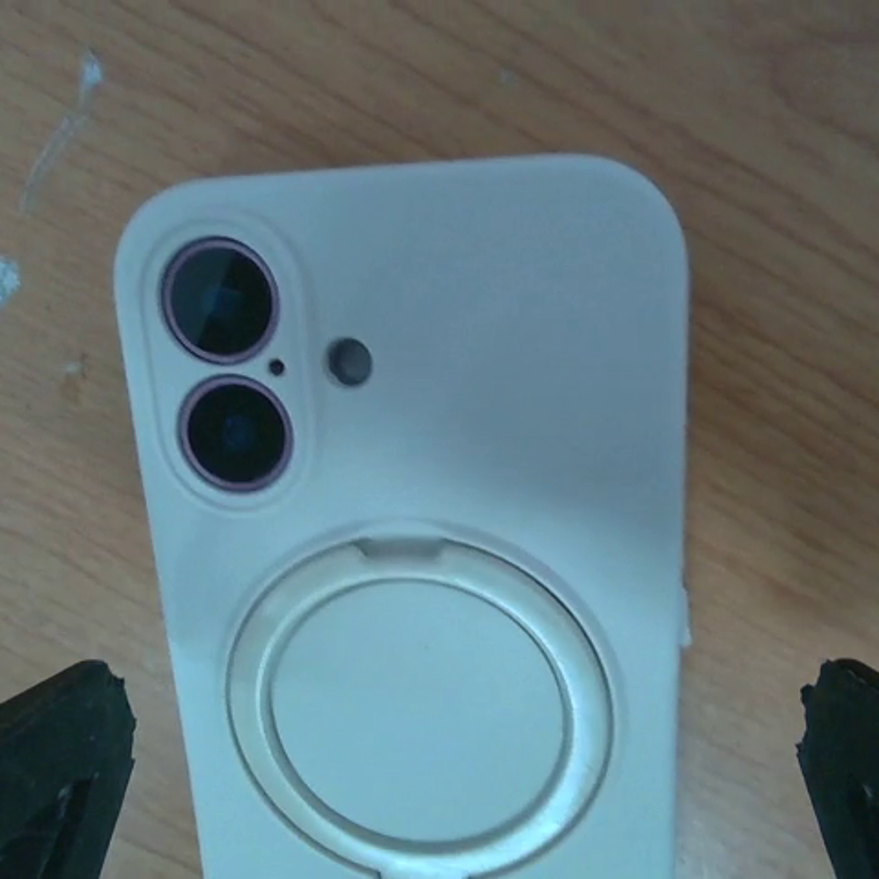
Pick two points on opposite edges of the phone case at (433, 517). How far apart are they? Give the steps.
True size ≈ 7.6 cm
Opposite edges: (149, 517), (682, 517)
Size in the image = 682 - 149 = 533 px
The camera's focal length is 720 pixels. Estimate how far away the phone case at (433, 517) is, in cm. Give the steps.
Distance from the camera = focal length × true size / size in the image = 720 × 7.6 / 533 = 10.3 cm
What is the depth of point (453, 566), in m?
0.101
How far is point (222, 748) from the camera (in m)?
0.112
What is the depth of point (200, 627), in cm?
10.8
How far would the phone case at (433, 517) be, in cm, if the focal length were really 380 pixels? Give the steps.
Distance from the camera = focal length × true size / size in the image = 380 × 7.6 / 533 = 5.4 cm
